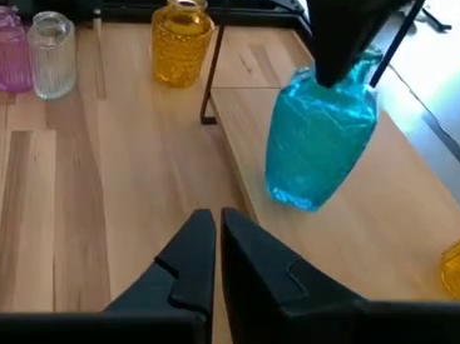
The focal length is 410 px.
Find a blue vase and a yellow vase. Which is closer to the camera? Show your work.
Blue vase: pixel (325, 118), depth ≈ 27.2 cm
Yellow vase: pixel (183, 25), depth ≈ 46.2 cm
Comparison: 27.2 < 46.2
Answer: blue vase
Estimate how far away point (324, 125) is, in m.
0.274
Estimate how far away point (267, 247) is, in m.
0.080
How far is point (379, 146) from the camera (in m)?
0.409
